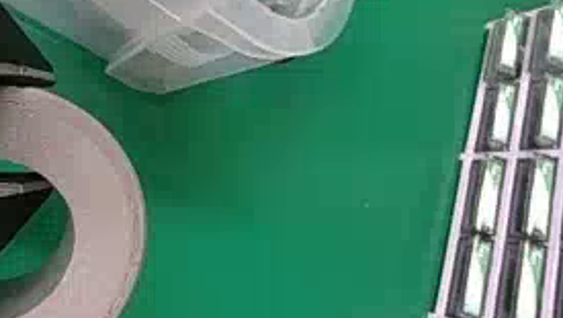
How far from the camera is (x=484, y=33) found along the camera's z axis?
0.519 metres

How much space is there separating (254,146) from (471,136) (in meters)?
0.265

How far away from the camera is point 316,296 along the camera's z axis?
352mm

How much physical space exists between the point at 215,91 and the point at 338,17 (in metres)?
0.142

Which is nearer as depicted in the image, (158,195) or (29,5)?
(29,5)

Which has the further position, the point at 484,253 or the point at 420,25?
the point at 420,25

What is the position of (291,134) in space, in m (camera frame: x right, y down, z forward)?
(0.007, -0.019, 0.342)

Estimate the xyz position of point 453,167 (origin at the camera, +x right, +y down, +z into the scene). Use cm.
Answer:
(17.1, 0.7, 46.9)

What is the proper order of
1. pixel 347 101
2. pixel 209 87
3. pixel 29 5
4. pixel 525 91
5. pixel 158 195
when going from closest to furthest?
pixel 29 5 → pixel 158 195 → pixel 209 87 → pixel 347 101 → pixel 525 91

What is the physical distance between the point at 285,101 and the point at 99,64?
14.3cm

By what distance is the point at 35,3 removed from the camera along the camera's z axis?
0.205 m

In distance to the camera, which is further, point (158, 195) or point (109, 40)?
point (158, 195)

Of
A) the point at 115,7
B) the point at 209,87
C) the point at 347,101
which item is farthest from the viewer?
the point at 347,101

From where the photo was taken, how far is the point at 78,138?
0.481 feet

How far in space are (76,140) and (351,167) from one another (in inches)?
10.51

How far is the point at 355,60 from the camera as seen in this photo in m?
0.390

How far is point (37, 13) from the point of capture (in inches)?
8.50

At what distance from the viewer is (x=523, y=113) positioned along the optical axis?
44.2 centimetres

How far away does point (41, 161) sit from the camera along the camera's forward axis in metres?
0.141

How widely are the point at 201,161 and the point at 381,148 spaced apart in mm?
180

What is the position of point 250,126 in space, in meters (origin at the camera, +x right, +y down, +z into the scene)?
(-0.023, -0.024, 0.318)

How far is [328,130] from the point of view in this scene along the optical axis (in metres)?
0.366

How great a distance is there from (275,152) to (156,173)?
95mm
